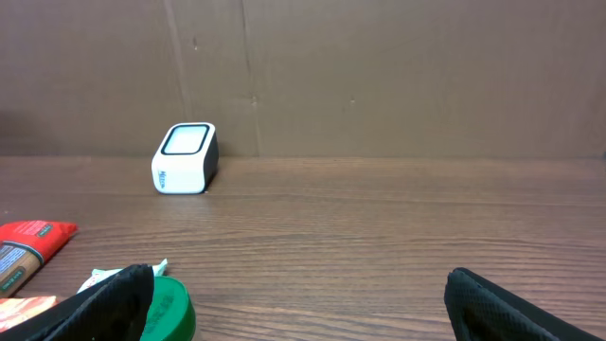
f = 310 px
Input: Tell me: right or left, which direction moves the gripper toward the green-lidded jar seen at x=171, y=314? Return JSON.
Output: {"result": "left"}
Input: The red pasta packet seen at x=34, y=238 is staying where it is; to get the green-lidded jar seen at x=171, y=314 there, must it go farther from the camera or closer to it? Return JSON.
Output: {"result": "farther"}
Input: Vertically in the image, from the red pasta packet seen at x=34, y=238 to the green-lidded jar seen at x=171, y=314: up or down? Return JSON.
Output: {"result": "down"}
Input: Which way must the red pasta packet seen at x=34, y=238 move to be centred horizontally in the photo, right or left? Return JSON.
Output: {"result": "right"}
